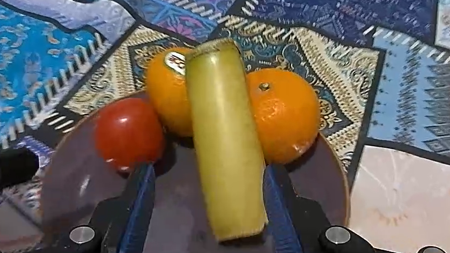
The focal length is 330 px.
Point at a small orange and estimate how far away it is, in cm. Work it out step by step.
Position in the image: (285, 103)
Endpoints: (276, 68), (298, 157)
Apparent size = sqrt((298 - 276)^2 + (157 - 68)^2) = 92 px
Actual size: about 5.9 cm
Distance from the camera = focal length * actual size / apparent size = 330 * 5.9 / 92 = 21.2 cm
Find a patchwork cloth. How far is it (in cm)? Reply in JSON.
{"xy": [389, 12], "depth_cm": 30.1}
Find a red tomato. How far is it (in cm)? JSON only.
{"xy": [127, 133], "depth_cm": 19.8}
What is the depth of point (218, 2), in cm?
35.1
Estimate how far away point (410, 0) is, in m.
0.302
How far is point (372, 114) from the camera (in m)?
0.238
